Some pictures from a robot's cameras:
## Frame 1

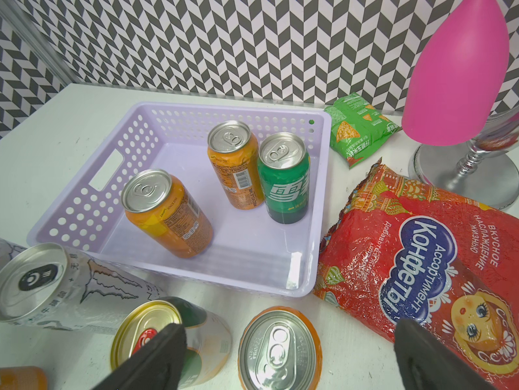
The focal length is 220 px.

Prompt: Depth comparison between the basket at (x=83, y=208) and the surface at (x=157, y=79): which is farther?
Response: The surface at (x=157, y=79).

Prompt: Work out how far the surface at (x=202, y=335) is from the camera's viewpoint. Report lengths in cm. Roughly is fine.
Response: 18 centimeters.

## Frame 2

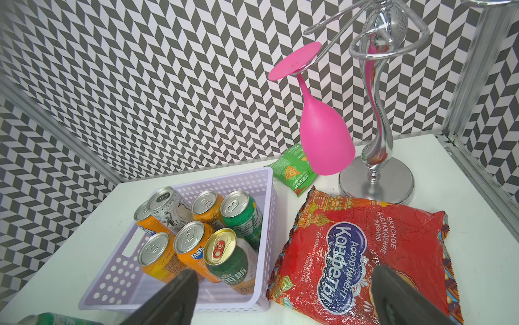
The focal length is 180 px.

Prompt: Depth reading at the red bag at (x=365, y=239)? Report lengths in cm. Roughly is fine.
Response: 28 centimeters.

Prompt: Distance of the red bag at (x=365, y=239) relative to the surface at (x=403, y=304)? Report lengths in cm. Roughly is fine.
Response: 24 centimeters.

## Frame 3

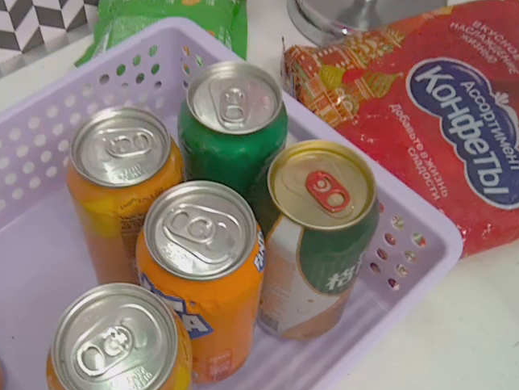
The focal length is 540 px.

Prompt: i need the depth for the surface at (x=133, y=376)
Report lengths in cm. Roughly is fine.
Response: 22 centimeters.

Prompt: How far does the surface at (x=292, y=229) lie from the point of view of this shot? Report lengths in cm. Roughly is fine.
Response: 28 centimeters.

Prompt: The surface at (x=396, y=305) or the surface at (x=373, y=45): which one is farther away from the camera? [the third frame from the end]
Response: The surface at (x=373, y=45).

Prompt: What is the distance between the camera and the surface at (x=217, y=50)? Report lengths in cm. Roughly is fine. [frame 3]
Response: 39 centimeters.

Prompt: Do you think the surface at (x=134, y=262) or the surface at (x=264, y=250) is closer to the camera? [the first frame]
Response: The surface at (x=134, y=262).

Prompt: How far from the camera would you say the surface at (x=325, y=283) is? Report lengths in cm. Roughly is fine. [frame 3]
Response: 30 centimeters.

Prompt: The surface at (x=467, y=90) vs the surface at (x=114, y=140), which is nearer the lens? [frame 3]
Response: The surface at (x=114, y=140).

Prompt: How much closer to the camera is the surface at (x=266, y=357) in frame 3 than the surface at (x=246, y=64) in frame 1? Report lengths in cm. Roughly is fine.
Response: 11 centimeters.

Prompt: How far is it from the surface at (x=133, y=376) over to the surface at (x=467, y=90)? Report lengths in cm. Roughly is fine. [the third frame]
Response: 33 centimeters.

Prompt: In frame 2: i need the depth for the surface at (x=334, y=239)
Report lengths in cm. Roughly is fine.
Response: 30 centimeters.

